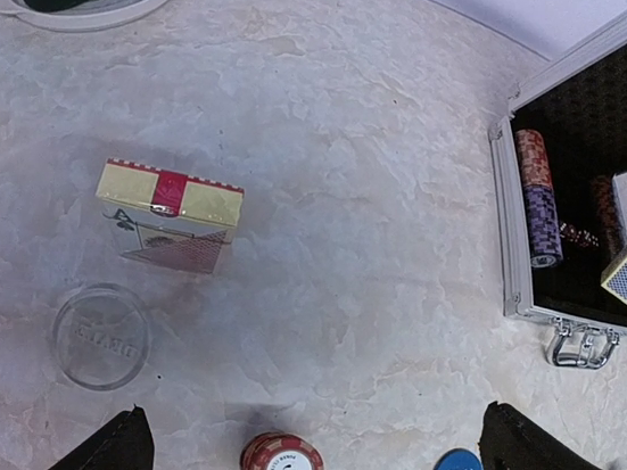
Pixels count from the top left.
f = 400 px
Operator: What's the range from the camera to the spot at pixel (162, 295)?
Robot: 23.6 centimeters.
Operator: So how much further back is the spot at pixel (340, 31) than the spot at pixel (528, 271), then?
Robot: 8.1 centimeters.
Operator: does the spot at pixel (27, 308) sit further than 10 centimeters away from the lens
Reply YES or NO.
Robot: YES.
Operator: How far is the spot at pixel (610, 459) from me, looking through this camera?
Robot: 30.4 centimeters.
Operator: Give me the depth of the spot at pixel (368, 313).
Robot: 27.7 centimeters.
